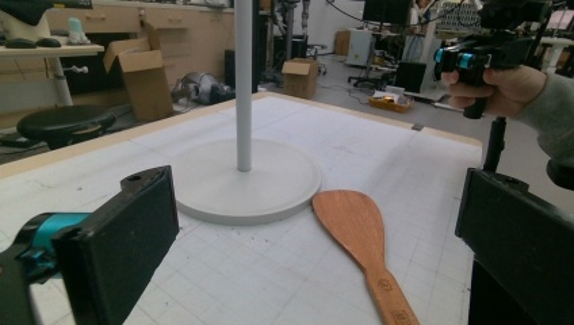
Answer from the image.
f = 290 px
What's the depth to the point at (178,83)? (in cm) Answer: 255.4
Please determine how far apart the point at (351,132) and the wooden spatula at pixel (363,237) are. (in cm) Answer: 31.9
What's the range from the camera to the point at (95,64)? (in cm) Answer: 205.2
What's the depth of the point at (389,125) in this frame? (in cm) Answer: 63.8
